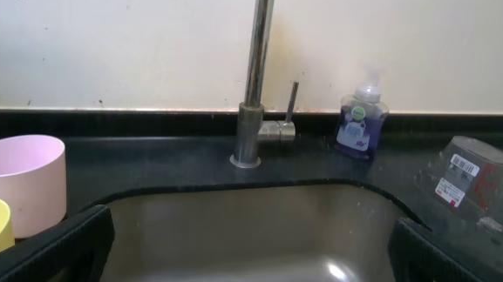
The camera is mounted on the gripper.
Please report the distance between the fingertips and the sink basin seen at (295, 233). I need it in centimeters. A rough figure will do.
Measured at the fingertips, my distance to the sink basin is 38 cm.
The faucet and the soap bottle, which one is more close to the robot fingers?
Of the faucet and the soap bottle, the one closer to the gripper's fingertips is the faucet.
